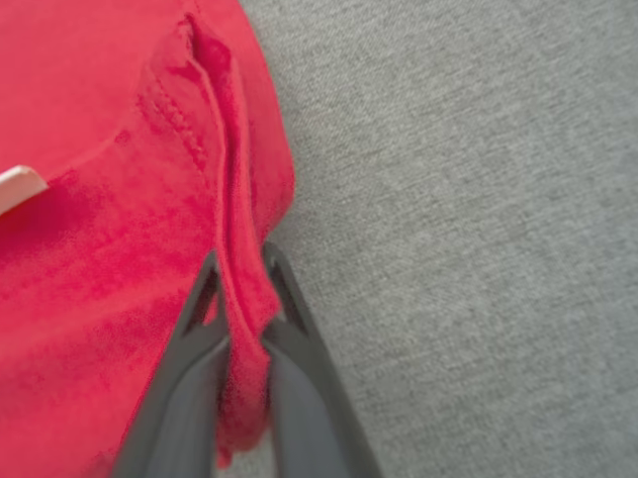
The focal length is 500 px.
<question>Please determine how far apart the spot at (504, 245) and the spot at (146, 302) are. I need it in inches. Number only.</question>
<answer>3.3</answer>
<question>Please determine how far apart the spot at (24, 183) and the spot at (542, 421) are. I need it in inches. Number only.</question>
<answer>5.1</answer>
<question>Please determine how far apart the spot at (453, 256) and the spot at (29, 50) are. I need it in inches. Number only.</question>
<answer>5.9</answer>
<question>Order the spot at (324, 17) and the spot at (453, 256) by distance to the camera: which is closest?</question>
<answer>spot at (453, 256)</answer>
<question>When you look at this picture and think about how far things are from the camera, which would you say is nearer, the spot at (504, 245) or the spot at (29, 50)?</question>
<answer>spot at (504, 245)</answer>
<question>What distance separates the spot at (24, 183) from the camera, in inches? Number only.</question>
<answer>4.7</answer>
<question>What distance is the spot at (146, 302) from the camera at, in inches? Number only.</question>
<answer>4.7</answer>
